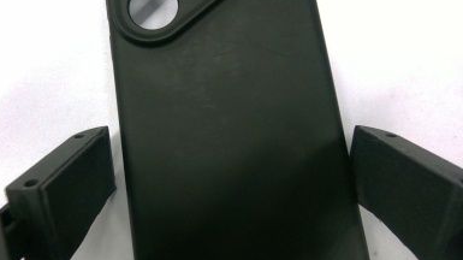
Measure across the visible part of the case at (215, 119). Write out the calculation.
Physical size ≈ 7.7 cm
Endpoints: (120, 130), (336, 106)
Apparent size = √((336 − 120)² + (130 − 106)²) = 217 px
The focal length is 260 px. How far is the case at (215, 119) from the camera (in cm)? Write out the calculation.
Distance = focal length × physical size ÷ apparent size = 260 × 7.7 ÷ 217 = 9.2 cm
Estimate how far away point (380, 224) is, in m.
0.09
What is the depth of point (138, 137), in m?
0.08
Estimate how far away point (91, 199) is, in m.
0.07
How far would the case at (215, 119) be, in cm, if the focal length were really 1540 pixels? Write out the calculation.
Distance = focal length × physical size ÷ apparent size = 1540 × 7.7 ÷ 217 = 54.6 cm
